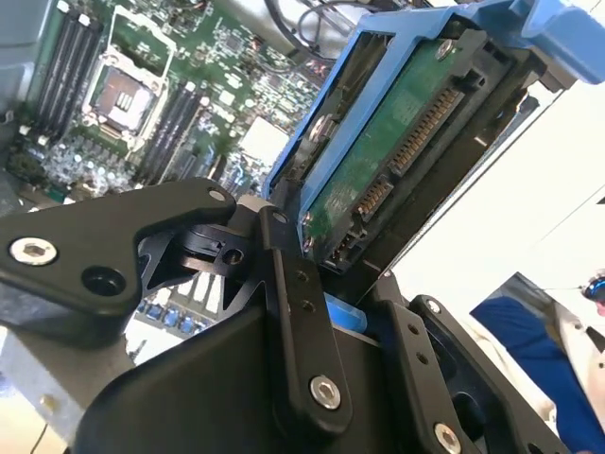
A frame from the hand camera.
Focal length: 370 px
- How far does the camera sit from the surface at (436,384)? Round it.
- It's roughly 8 cm from the lens.
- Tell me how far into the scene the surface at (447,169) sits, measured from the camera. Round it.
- Depth: 9 cm.
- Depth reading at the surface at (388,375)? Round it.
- Close to 8 cm.
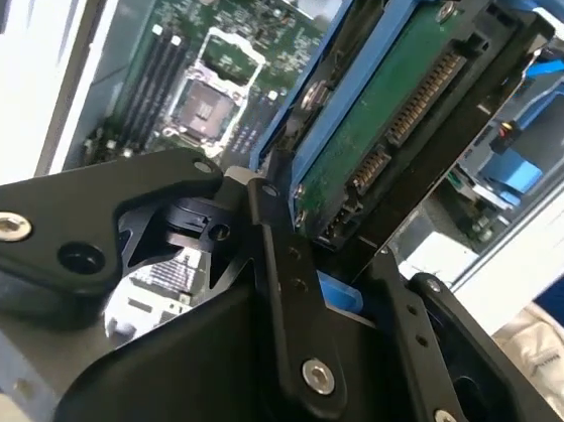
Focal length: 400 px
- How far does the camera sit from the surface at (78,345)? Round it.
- It's roughly 6 cm from the lens.
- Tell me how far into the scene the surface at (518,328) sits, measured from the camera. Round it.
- Depth: 89 cm.
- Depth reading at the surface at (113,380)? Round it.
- Close to 6 cm.
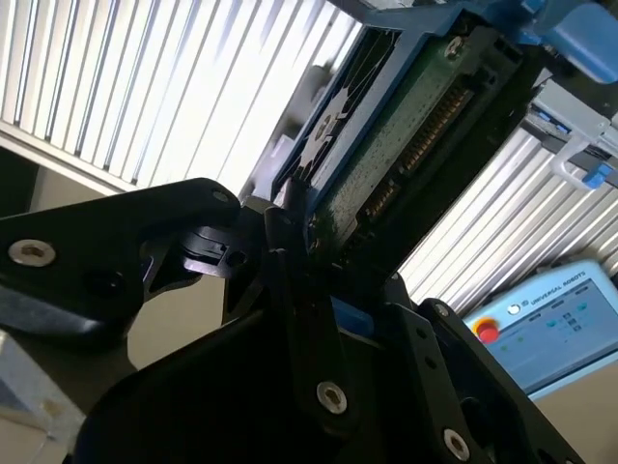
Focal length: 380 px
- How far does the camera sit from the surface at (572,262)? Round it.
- It's roughly 53 cm from the lens.
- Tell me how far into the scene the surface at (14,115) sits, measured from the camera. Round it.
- Depth: 49 cm.
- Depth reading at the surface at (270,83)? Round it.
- Close to 46 cm.
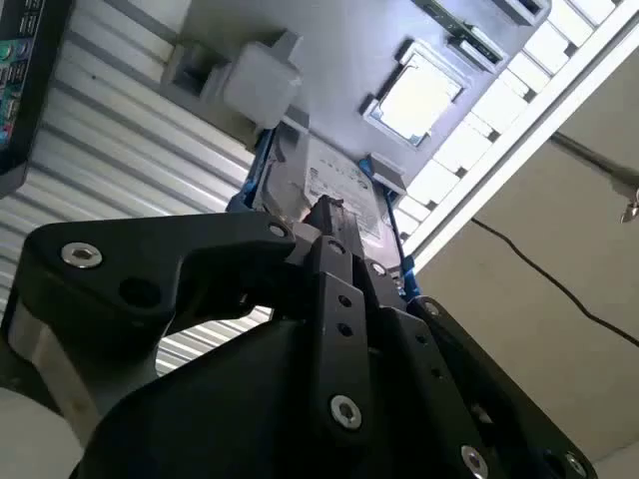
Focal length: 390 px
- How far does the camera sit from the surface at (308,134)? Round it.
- It's roughly 31 cm from the lens.
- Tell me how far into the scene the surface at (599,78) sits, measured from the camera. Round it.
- Depth: 31 cm.
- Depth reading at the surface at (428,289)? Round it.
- Close to 148 cm.
